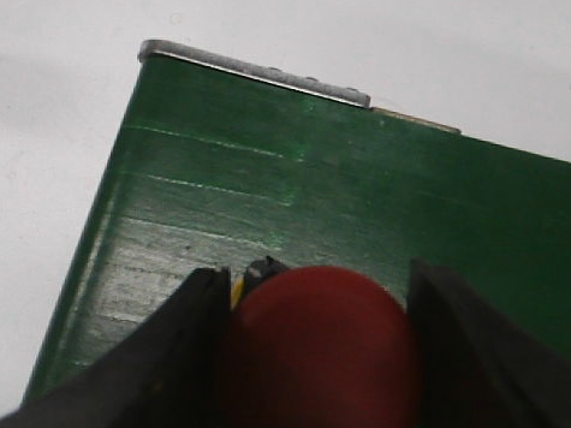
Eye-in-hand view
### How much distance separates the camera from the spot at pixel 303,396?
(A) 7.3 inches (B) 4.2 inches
B

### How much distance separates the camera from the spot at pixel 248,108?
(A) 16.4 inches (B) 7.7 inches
B

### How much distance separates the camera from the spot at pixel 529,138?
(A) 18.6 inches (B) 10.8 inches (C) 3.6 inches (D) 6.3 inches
B

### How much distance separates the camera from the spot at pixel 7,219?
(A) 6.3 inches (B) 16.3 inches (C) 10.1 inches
C

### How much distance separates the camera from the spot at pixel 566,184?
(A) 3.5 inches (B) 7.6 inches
B

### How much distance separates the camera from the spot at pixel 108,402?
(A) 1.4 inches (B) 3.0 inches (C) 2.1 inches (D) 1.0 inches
B

